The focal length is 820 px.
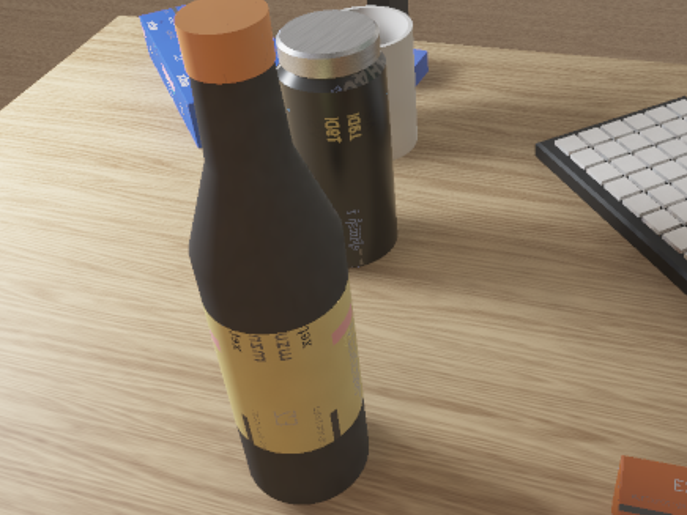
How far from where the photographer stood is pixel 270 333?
31.0 centimetres

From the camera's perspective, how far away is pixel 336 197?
0.461 m

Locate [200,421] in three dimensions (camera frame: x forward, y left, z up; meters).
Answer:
(0.429, 0.073, -0.084)

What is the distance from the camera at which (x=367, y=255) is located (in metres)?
0.493

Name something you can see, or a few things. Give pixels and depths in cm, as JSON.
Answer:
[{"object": "jar", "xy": [342, 122], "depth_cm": 42.8}, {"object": "bottle", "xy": [270, 263], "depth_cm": 29.2}]

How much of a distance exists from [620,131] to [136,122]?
37.4 cm

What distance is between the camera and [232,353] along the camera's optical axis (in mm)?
325

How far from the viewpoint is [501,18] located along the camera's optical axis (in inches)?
108.04

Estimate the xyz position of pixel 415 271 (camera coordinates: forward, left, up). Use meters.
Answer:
(0.497, -0.044, -0.008)

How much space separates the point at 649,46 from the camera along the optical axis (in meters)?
2.507

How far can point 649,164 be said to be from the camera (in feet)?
1.730

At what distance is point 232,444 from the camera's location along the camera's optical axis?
41.6 centimetres

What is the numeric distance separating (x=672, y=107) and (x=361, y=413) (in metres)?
0.351
